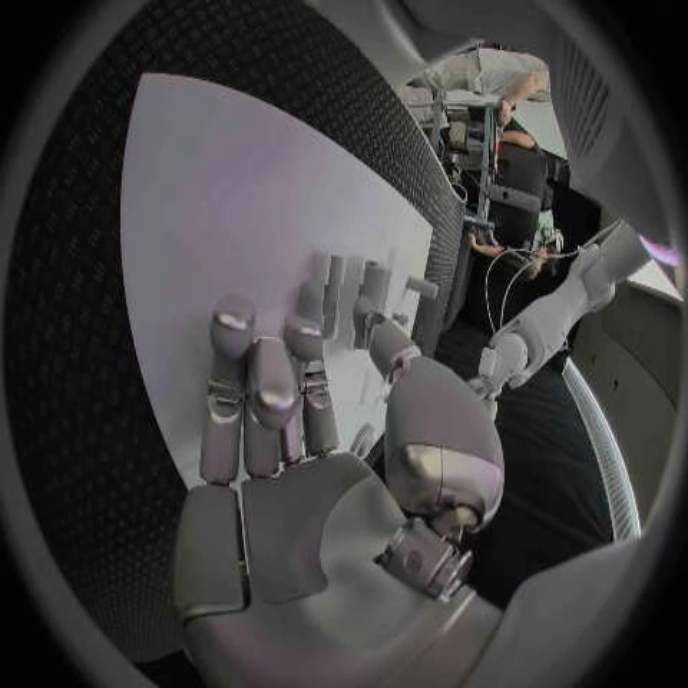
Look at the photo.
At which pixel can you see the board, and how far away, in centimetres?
(x=217, y=201), 7.2 cm
